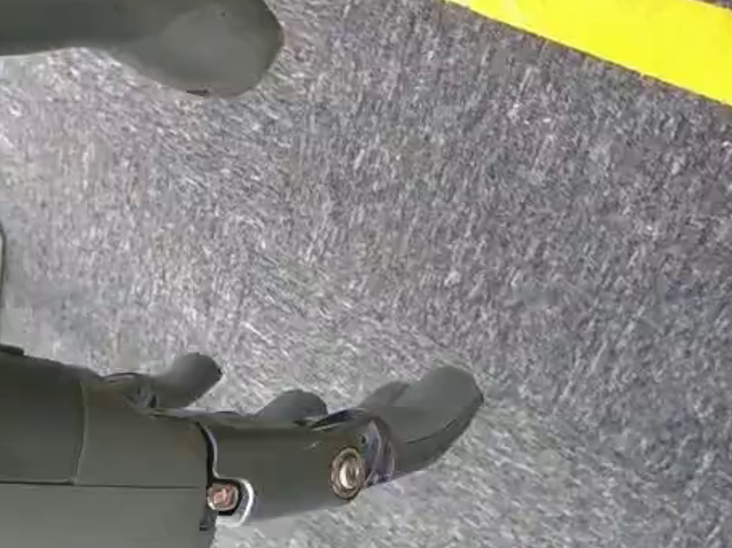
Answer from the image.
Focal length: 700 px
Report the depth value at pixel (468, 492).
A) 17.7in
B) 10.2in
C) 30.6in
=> C) 30.6in
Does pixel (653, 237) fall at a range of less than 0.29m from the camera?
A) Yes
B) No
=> B) No
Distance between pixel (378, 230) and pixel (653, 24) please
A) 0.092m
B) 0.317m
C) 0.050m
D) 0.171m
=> B) 0.317m
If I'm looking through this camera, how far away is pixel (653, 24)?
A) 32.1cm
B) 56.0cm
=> B) 56.0cm
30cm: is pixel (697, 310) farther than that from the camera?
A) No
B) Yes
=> B) Yes
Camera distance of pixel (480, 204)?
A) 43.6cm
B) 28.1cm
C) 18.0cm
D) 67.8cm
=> D) 67.8cm
